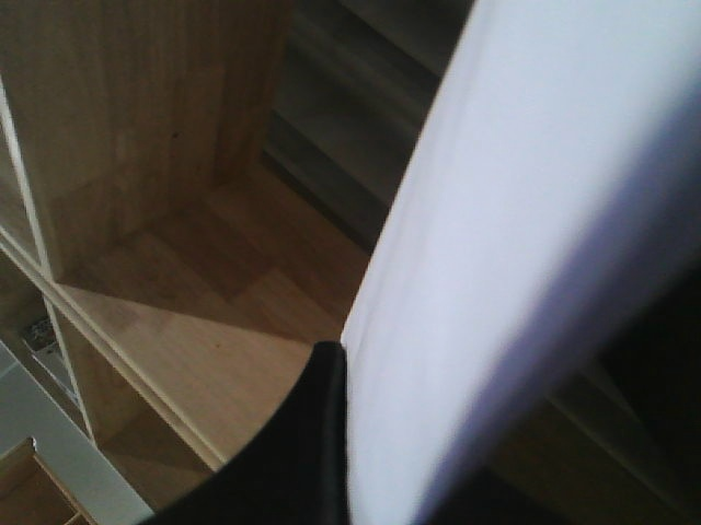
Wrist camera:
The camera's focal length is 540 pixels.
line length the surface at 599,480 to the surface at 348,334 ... 61.4 centimeters
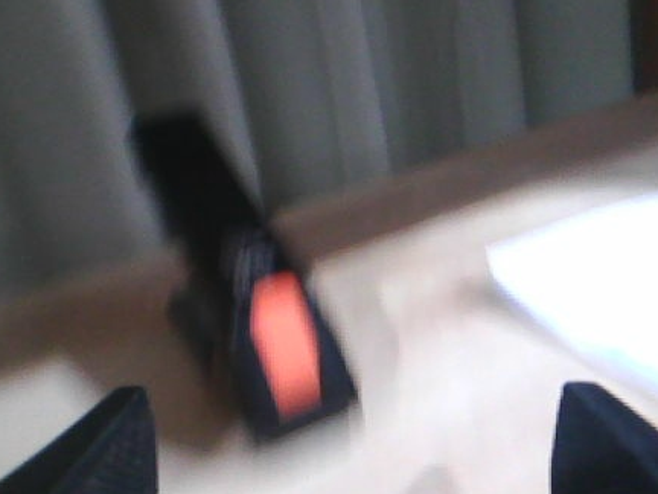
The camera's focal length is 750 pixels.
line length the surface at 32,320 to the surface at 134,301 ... 5.8 centimeters
